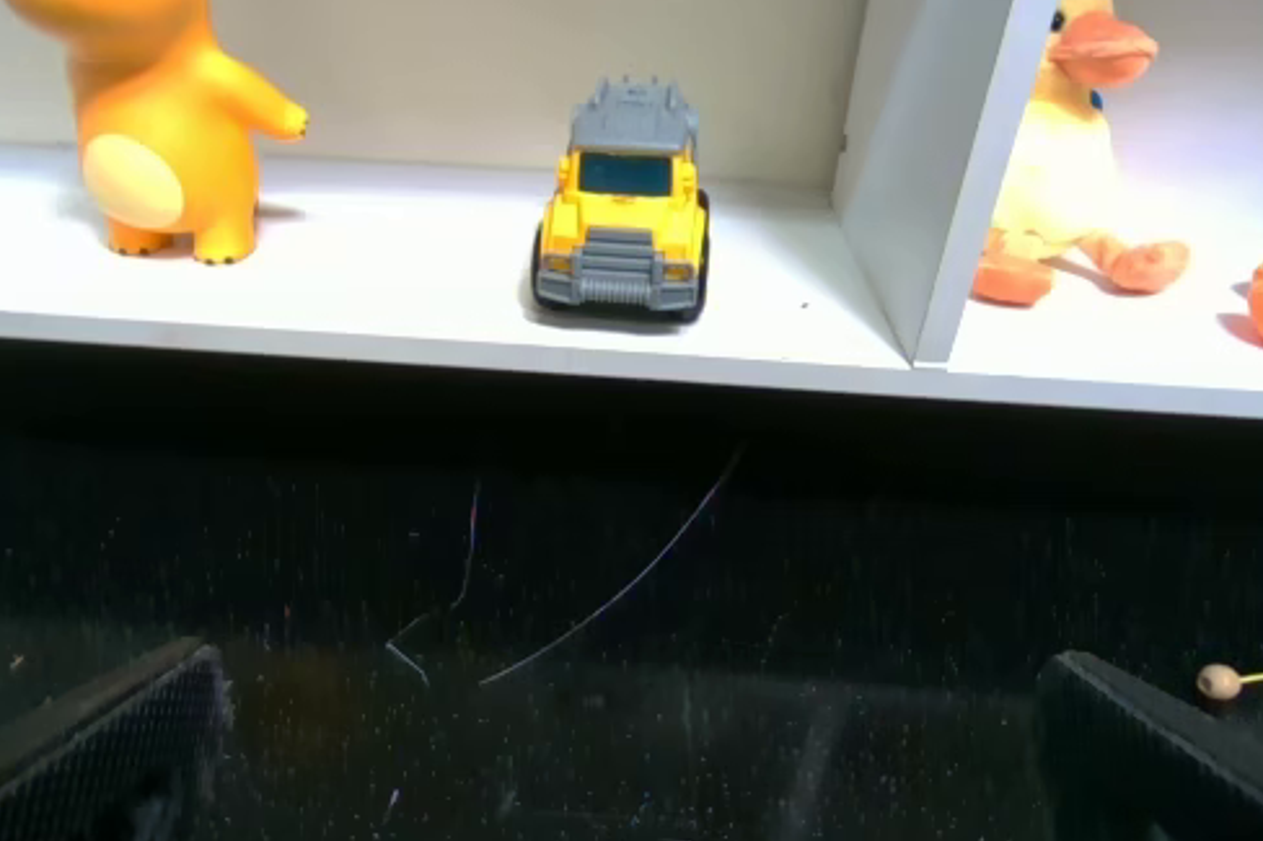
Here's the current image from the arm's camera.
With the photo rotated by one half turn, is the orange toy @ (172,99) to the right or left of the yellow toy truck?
right

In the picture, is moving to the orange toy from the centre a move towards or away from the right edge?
away from

